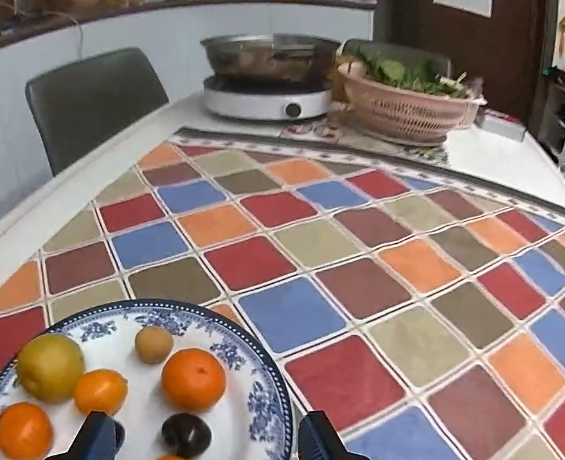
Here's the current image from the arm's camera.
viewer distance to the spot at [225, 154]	58.8 centimetres.
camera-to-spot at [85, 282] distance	33.8 centimetres.
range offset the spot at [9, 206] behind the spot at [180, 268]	58.0 centimetres.
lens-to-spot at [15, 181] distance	94.7 centimetres.
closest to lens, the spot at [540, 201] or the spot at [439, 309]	The spot at [439, 309].
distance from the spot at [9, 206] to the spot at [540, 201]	125.4 centimetres.
